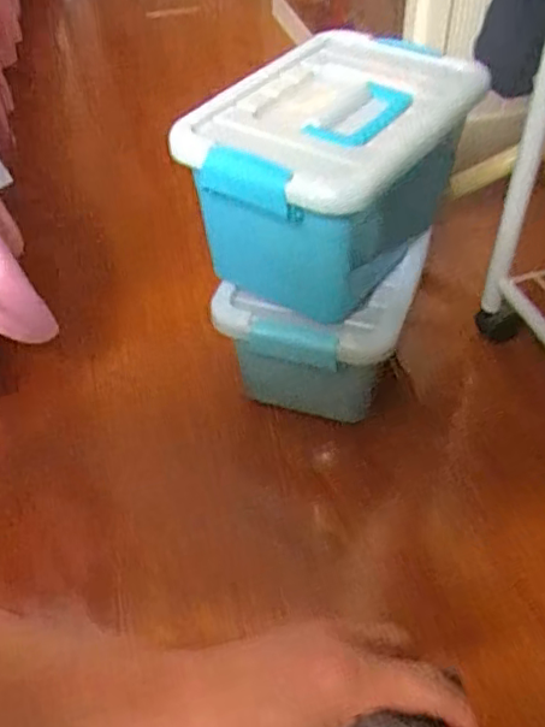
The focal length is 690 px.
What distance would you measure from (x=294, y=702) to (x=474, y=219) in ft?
2.582

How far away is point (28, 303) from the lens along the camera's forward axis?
2.039 ft

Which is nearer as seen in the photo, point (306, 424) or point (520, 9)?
point (520, 9)

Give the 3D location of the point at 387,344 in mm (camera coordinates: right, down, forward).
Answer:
(107, -17, 643)

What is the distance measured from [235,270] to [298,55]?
22.5 cm

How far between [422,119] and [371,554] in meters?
0.504

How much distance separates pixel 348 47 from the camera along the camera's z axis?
27.95 inches

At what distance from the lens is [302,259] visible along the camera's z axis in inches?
25.09

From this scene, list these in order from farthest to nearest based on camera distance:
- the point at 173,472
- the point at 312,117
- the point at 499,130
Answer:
1. the point at 499,130
2. the point at 173,472
3. the point at 312,117

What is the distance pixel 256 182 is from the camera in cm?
56.7

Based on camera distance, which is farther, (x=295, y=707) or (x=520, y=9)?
(x=520, y=9)

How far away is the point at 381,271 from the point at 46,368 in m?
0.398

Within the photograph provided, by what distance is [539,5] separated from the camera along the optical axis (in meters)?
0.650

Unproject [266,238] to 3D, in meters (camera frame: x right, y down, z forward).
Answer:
(-0.005, -0.113, 0.628)

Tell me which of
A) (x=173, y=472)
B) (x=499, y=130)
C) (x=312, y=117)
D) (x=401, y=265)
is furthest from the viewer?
(x=499, y=130)

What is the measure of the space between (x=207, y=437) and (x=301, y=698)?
0.570 meters

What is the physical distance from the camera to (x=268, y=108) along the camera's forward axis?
64.4 centimetres

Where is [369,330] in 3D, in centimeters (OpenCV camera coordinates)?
(9.0, -3.1, 64.3)

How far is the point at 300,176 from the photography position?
20.71 inches

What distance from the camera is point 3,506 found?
2.630ft

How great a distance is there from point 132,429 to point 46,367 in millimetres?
123

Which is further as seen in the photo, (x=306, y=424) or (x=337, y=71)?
(x=306, y=424)

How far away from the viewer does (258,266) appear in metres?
0.676
